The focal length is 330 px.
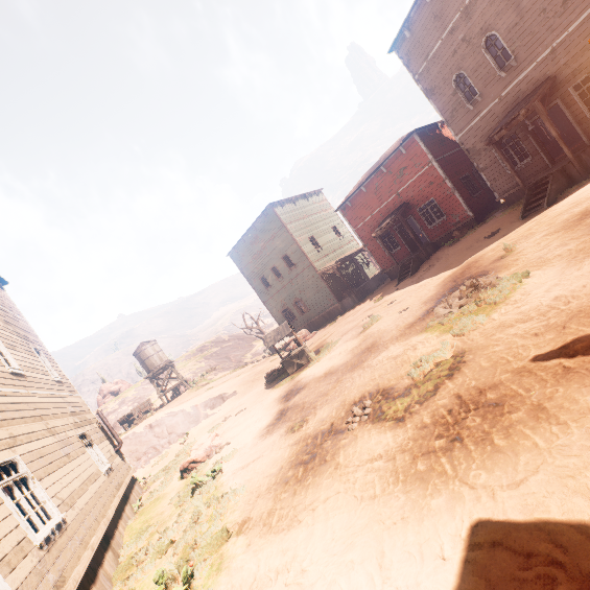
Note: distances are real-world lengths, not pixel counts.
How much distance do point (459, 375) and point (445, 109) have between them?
17688mm

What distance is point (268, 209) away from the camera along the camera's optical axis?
2887 cm

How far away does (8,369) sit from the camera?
9373 mm

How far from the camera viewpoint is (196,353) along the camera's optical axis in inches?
2247

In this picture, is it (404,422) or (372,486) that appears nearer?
(372,486)

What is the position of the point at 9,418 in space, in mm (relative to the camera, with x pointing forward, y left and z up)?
(7531, 6272, -2732)

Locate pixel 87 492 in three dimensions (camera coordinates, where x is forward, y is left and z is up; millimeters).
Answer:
(8674, 5349, -5111)

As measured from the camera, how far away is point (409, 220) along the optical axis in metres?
30.4

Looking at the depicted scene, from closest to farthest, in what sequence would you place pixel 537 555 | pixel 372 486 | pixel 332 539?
pixel 537 555
pixel 332 539
pixel 372 486

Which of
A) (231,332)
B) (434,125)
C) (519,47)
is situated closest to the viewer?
(519,47)

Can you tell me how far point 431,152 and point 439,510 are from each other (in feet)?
69.3

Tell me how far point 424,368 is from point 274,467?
3.85 m

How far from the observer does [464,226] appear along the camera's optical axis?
1976 centimetres

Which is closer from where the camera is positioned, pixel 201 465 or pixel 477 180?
pixel 201 465

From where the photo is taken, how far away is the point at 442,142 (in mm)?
21311

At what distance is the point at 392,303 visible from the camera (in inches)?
630

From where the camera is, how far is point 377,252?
84.5 feet

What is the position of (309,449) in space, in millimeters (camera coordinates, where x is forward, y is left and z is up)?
(6786, -315, -3198)

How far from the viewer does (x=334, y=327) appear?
22925 millimetres

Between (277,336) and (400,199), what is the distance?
42.6 feet

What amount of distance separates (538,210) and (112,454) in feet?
65.4

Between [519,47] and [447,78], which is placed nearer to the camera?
[519,47]

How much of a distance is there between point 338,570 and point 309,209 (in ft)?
99.7
